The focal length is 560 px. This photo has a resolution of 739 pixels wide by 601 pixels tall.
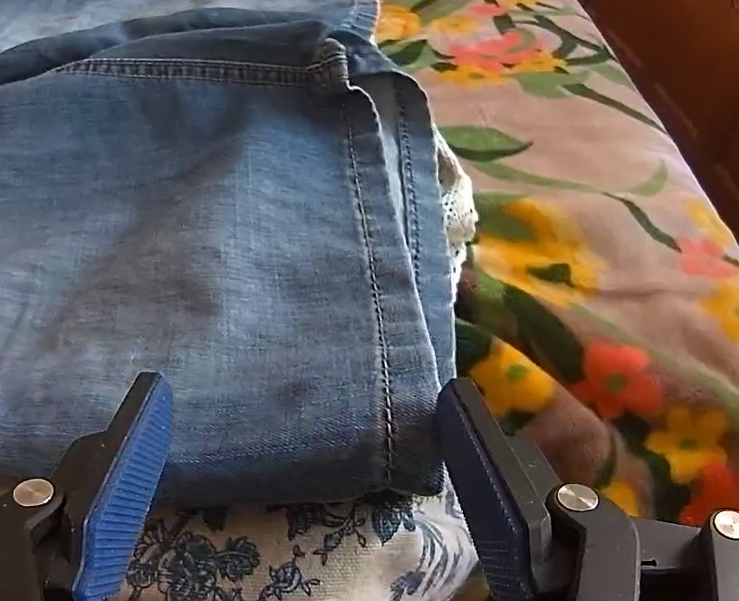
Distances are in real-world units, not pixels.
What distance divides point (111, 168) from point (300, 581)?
18.2cm

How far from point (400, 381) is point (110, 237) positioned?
0.405 feet

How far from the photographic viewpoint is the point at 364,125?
0.22 meters

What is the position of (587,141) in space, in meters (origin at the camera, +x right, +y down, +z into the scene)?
(0.285, -0.196, 0.662)

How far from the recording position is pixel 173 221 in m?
0.19

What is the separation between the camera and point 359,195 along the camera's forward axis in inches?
7.80

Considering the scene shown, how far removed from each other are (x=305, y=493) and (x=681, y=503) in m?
0.37

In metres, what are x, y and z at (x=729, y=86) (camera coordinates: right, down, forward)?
(0.894, -0.480, 1.079)

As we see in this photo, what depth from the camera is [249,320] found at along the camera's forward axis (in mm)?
161

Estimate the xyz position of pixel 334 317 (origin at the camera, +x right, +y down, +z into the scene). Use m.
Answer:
(-0.010, 0.005, 0.161)

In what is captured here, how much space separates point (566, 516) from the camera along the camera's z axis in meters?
0.08

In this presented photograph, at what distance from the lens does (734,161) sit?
1.13 m

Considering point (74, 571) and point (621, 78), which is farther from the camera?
point (621, 78)

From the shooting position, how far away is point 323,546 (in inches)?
5.31

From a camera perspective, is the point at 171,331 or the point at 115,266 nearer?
the point at 171,331

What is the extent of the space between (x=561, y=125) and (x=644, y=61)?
3.734 ft

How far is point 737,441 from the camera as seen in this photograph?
0.38 m

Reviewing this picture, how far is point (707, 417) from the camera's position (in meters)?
0.40

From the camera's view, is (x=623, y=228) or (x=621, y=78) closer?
(x=623, y=228)

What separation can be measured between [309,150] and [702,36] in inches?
56.07

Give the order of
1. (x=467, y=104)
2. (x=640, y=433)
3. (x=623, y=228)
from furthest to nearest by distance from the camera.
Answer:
(x=467, y=104)
(x=623, y=228)
(x=640, y=433)

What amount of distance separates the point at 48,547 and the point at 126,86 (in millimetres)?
225

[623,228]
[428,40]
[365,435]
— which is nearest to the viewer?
[365,435]
